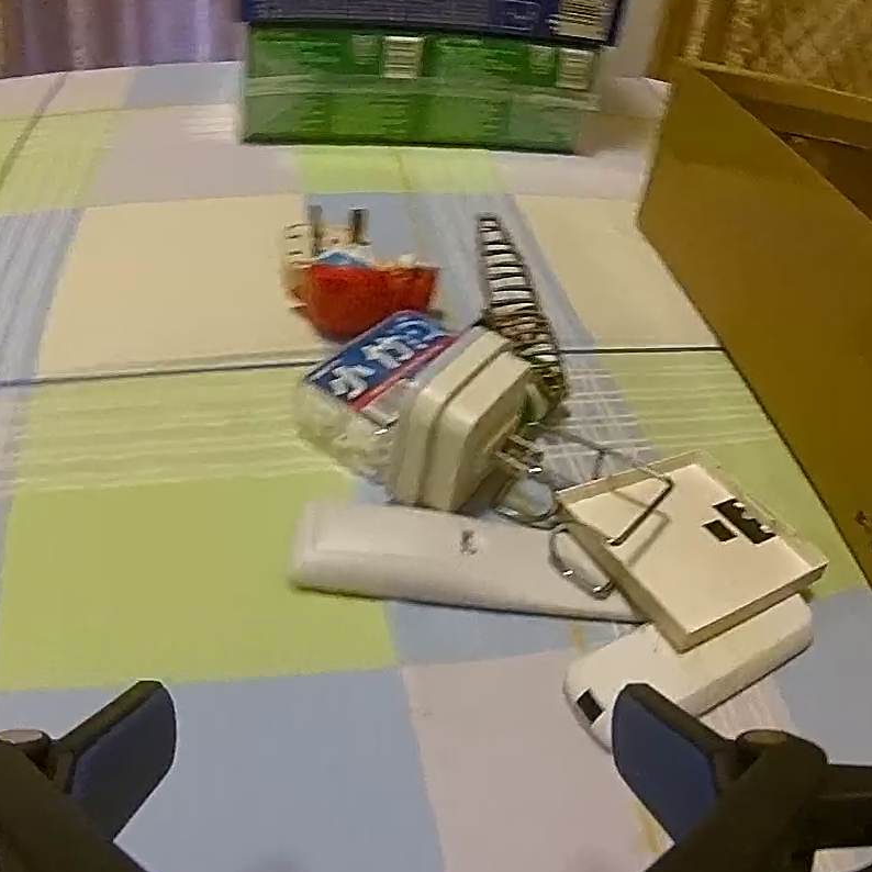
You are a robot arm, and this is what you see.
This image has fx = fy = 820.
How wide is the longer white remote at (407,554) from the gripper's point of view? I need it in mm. Close to 34 mm.
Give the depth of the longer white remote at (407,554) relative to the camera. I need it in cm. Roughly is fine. That's 31 cm.
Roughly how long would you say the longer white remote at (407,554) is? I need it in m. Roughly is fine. Around 0.12 m long.
